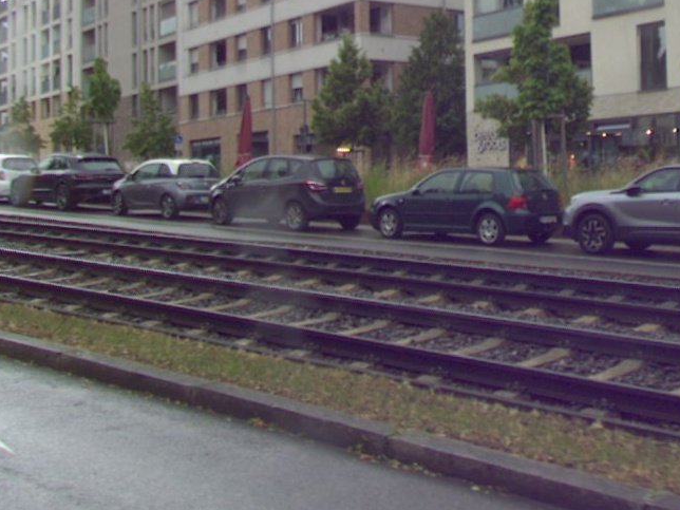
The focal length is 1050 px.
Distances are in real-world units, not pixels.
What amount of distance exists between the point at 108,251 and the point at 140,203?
11.2 m

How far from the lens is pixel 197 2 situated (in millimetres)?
65816

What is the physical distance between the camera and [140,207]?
1082 inches

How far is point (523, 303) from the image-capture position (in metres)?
10.7

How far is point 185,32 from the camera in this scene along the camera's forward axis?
222 feet

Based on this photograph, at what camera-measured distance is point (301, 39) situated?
55336 mm

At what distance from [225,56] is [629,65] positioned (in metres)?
34.5

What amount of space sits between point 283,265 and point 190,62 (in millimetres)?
53909

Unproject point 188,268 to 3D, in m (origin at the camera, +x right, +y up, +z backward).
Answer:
(-2.01, -0.16, -14.54)

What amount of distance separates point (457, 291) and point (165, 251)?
293 inches

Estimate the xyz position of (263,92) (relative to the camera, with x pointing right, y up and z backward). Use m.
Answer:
(-4.30, 8.91, -59.47)

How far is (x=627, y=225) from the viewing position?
55.9ft

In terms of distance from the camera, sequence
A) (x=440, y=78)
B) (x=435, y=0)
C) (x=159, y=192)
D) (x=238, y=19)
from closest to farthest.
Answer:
1. (x=159, y=192)
2. (x=440, y=78)
3. (x=435, y=0)
4. (x=238, y=19)

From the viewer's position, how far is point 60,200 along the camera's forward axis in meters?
30.2

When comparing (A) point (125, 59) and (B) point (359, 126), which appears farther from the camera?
(A) point (125, 59)

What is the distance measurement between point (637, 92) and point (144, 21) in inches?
1800

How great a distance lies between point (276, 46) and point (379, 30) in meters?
5.78

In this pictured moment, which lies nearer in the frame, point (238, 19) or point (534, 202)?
point (534, 202)

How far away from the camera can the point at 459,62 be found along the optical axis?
158 ft

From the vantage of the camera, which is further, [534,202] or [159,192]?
[159,192]

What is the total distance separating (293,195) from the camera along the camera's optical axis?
22.6m

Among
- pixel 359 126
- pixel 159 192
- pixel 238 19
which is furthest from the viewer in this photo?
pixel 238 19

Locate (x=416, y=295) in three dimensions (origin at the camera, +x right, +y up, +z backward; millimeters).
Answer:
(856, -425, -11737)
